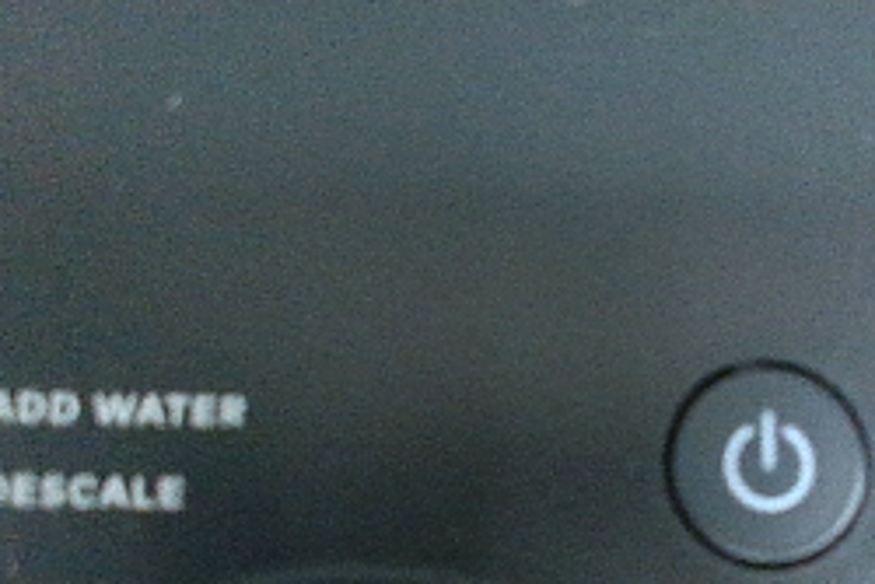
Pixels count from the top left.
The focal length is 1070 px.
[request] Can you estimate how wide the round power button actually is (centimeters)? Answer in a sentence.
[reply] I'd estimate 1.2 cm.
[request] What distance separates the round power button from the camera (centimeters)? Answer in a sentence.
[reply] I'd estimate 6.5 cm.
